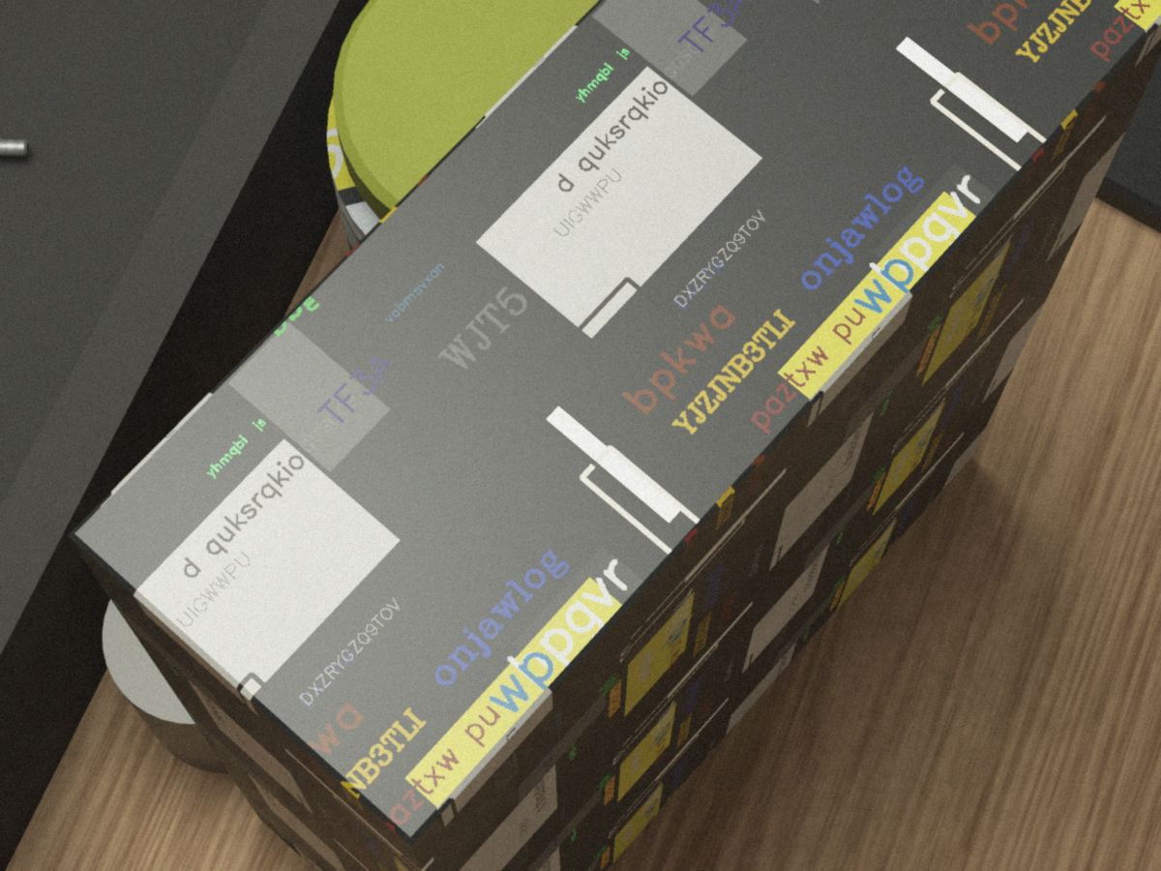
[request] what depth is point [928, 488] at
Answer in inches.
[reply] It's roughly 21.7 inches from the lens.
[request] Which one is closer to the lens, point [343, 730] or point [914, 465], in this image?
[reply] Closer: point [343, 730]
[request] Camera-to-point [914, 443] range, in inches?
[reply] Depth: 18.8 inches.
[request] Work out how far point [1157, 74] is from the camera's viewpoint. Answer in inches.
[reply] Roughly 23.7 inches from the viewpoint.
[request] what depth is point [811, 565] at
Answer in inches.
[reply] That's 18.7 inches.
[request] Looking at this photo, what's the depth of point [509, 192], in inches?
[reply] It's 14.2 inches away.
